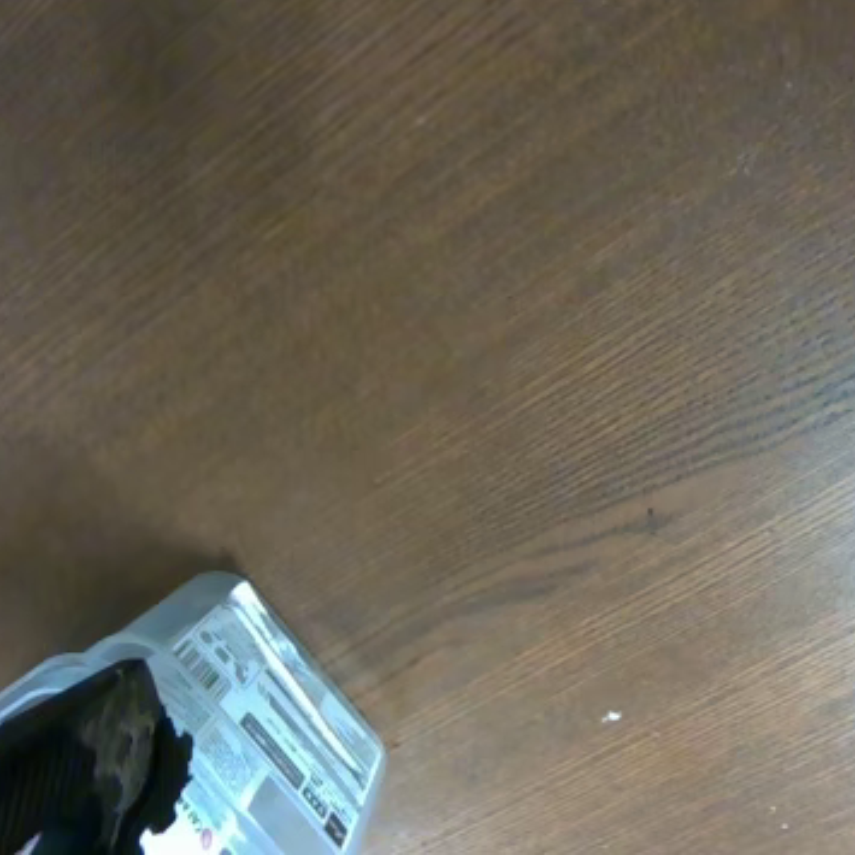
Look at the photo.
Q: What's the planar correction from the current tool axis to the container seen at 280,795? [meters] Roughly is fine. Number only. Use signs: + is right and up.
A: -0.08, -0.15
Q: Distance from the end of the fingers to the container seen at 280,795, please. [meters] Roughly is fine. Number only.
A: 0.20
